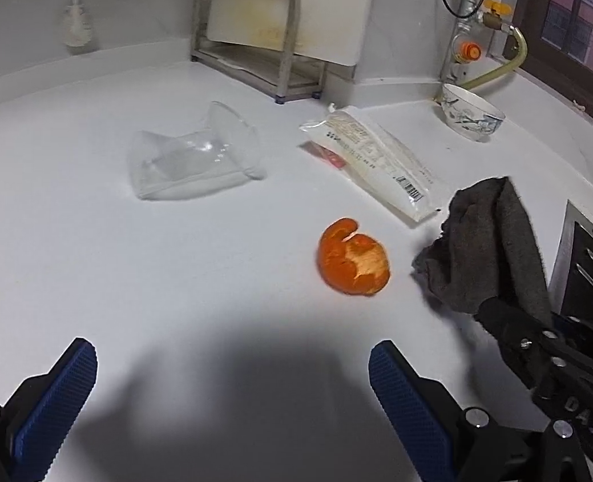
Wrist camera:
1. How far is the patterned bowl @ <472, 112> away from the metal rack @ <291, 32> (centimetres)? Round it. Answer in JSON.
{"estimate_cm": 30}
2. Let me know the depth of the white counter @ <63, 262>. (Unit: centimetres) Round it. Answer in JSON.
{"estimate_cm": 18}
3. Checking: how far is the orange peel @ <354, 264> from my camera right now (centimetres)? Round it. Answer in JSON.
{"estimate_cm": 20}
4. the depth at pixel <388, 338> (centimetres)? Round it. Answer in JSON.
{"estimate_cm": 20}
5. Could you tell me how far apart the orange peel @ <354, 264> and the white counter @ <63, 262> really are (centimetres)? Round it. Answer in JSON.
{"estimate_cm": 18}
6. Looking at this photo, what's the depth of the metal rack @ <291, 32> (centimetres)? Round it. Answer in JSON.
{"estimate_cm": 36}
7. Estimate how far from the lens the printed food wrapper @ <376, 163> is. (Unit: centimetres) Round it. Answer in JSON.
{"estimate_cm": 29}
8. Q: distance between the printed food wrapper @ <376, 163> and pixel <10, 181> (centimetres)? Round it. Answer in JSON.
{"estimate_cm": 32}
